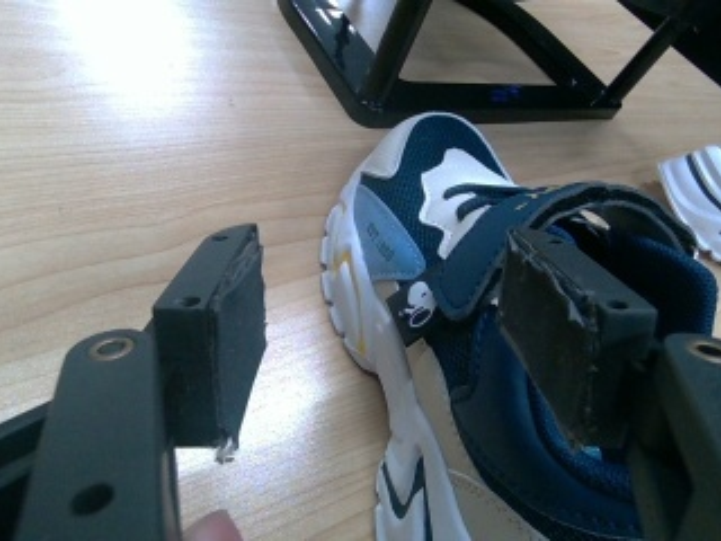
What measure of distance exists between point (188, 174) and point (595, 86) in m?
0.359

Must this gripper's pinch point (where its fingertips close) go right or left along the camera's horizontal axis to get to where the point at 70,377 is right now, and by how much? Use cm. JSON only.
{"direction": "left", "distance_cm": 4.7}

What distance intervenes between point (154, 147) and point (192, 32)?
4.01 inches

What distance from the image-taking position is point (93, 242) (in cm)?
17.9

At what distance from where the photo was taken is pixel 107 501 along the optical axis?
0.049 meters

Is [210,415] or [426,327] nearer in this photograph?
[210,415]

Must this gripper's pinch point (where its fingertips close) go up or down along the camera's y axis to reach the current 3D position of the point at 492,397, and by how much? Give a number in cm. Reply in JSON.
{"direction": "down", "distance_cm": 2.5}

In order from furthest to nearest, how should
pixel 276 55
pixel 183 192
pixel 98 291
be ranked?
1. pixel 276 55
2. pixel 183 192
3. pixel 98 291

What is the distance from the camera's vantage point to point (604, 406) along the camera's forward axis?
7.6 centimetres

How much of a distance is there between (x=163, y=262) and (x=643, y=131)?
1.372ft

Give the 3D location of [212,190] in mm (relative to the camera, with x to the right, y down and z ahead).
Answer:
(-65, -35, 214)

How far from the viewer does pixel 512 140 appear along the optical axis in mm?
334

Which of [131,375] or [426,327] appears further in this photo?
[426,327]

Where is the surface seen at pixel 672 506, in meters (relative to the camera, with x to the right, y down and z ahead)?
(0.040, 0.030, 0.062)

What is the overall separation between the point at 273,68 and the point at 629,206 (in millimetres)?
221

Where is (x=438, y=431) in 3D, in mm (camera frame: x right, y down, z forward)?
(21, 44, 135)

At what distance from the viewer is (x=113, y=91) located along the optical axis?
228 millimetres

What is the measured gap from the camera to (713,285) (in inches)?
5.05

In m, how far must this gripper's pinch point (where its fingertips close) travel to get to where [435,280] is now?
0.028

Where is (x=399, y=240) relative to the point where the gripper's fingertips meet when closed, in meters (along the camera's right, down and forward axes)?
(0.006, -0.013, 0.059)

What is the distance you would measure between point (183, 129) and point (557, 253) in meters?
0.194

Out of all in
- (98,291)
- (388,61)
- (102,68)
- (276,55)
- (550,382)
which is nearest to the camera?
(550,382)

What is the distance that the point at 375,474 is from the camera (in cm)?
16.6

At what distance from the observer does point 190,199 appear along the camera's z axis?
207 millimetres

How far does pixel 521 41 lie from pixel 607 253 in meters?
0.351

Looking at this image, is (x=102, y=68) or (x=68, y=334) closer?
(x=68, y=334)

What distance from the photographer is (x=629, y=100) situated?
46.1cm
